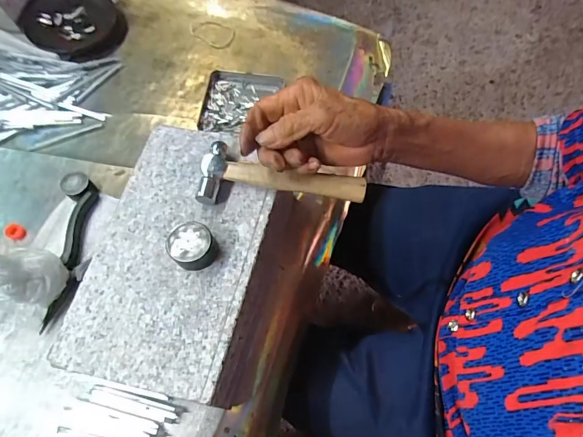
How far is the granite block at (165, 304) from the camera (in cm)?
37.9
